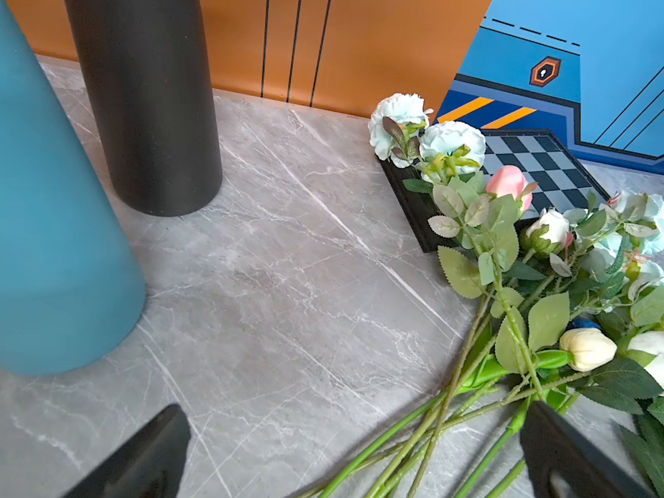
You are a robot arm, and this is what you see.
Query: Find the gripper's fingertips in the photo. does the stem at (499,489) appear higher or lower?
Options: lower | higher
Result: lower
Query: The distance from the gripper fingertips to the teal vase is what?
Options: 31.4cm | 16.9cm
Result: 16.9cm
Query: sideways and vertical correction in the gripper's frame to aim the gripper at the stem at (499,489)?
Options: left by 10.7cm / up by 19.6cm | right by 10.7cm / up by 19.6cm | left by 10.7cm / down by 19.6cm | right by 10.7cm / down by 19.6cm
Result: right by 10.7cm / down by 19.6cm
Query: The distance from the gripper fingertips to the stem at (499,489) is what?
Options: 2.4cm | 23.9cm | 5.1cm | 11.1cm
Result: 23.9cm
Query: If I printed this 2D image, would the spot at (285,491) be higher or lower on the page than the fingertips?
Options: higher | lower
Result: lower
